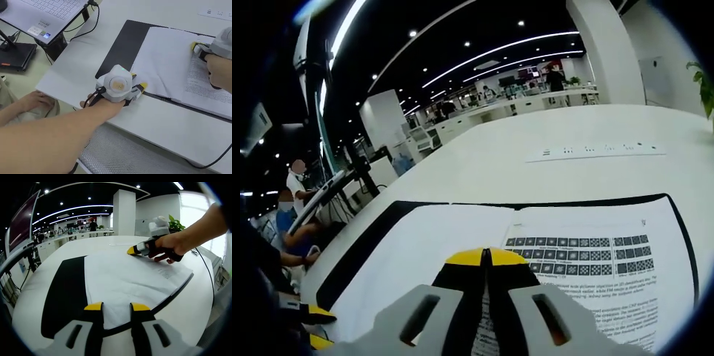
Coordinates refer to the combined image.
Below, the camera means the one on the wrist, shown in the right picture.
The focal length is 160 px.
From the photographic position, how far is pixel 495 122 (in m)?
0.782

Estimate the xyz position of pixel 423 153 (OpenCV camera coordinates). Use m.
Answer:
(-1.256, -0.601, 3.141)

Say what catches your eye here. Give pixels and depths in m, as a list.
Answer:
- printed page (595, 267): 0.075 m

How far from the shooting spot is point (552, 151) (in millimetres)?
270

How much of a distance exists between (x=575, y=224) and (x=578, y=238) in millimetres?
16

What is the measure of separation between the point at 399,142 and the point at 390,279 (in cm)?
428.9

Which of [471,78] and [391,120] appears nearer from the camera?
[391,120]

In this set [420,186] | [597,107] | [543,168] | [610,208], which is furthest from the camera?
[597,107]

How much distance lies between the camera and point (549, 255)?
101mm

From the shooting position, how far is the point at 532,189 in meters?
0.196

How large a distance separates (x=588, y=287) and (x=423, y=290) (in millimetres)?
97

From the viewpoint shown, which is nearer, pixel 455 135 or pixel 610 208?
pixel 610 208

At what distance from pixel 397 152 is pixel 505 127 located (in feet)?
13.856

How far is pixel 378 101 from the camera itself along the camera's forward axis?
338.5cm

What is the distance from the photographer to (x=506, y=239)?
5.15 inches

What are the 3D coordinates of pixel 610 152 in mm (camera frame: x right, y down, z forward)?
(216, -50, 197)

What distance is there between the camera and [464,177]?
0.301 metres

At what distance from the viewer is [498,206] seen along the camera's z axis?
0.623 ft
